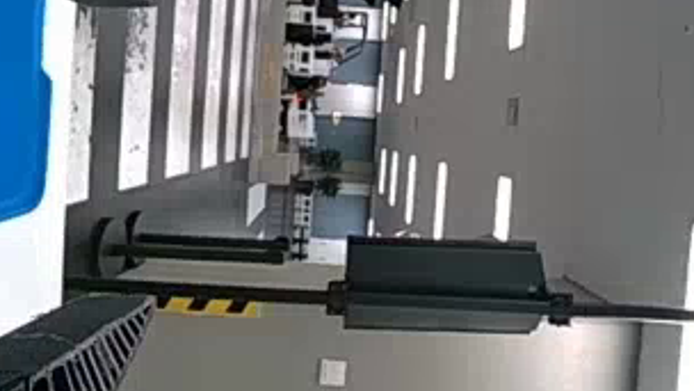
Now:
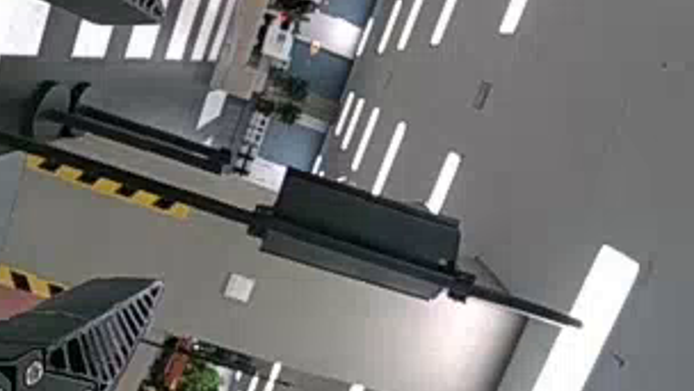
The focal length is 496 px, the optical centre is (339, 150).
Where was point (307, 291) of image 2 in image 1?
[401, 358]
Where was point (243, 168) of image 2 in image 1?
[300, 252]
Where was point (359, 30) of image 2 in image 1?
[373, 89]
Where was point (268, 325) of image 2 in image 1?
out of view
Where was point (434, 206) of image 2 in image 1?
[502, 235]
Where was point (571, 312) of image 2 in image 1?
[686, 304]
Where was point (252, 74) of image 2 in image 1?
[284, 159]
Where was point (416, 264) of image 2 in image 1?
[505, 298]
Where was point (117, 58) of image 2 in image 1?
[159, 180]
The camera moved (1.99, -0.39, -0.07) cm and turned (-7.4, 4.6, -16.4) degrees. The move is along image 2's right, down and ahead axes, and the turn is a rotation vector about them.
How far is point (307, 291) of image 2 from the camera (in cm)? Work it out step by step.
Same point in image 1: (401, 358)
Lens distortion: small
Corrected for the turn = (401, 358) rotated by (7.4, -4.6, 16.4) degrees = (310, 290)
Parallax in x = 310 - 307 = 3 px, too small to triangulate
Depth by eye ~ 243.8 cm
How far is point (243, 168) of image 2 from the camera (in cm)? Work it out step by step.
Same point in image 1: (300, 252)
Lens distortion: small
Corrected for the turn = (300, 252) rotated by (7.4, -4.6, 16.4) degrees = (243, 168)
Parallax in x = 243 - 243 = 0 px, too small to triangulate
Depth by eye ~ 923.8 cm
